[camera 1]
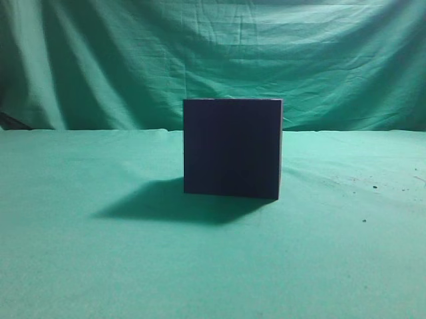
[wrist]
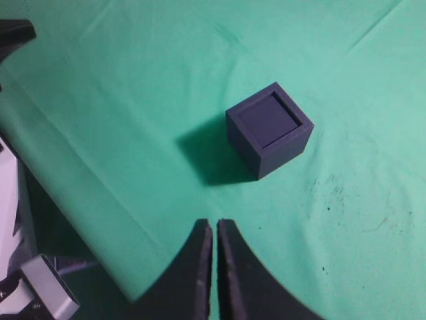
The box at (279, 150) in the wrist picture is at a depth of 41.7 centimeters.
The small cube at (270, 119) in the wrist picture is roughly 10.6 centimeters across.
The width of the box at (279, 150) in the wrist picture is 10.6 centimeters.
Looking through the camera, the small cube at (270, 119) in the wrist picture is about 42.5 centimeters away.
